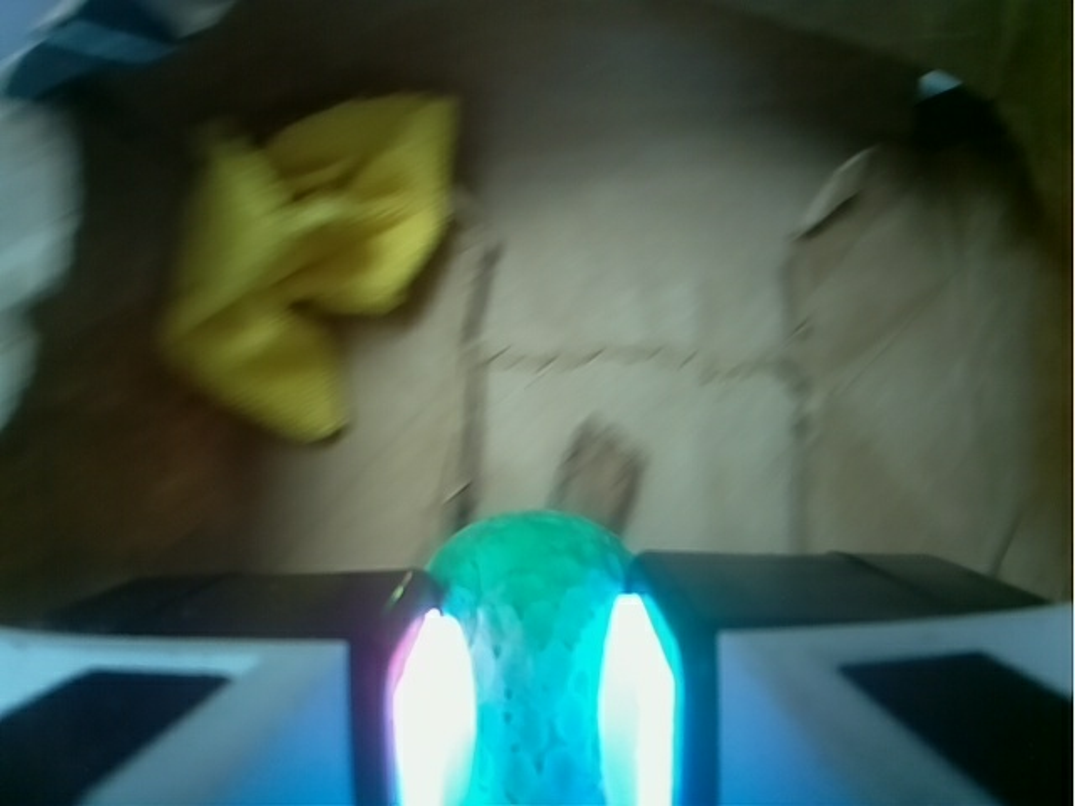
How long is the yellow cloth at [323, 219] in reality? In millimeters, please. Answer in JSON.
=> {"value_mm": 98}
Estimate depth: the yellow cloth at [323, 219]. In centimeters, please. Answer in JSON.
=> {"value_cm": 14.2}
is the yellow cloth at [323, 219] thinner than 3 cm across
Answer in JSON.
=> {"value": false}
